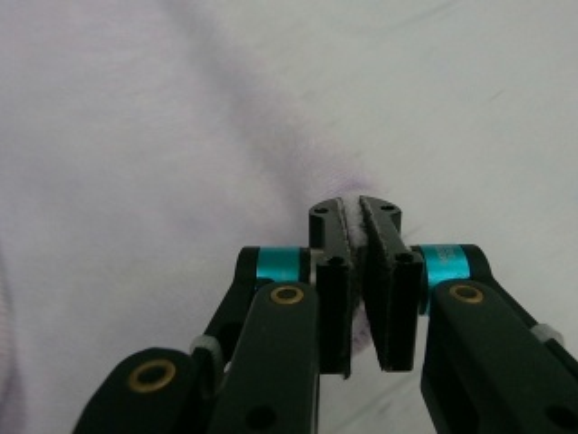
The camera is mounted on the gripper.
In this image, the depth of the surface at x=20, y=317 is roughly 5 in.
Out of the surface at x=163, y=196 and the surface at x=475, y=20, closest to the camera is the surface at x=163, y=196.
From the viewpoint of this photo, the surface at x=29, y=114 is 7 in away.
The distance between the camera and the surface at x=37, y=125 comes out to 7 in.
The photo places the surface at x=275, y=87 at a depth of 7 in.
